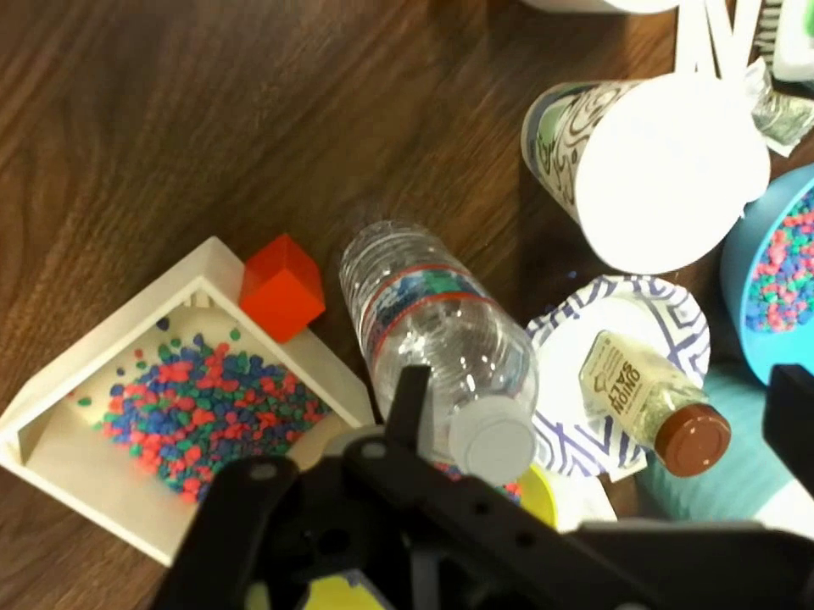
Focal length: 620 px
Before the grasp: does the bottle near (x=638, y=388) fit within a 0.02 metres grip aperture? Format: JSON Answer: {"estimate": false}
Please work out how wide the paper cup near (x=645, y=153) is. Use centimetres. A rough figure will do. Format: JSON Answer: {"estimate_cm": 8}
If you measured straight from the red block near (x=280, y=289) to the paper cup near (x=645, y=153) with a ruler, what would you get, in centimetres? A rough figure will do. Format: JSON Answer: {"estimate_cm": 18}
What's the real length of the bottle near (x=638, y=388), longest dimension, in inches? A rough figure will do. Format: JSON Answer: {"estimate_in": 4}
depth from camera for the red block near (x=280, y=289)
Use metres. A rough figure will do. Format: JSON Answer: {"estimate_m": 0.30}
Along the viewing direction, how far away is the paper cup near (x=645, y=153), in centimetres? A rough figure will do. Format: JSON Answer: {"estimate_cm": 27}
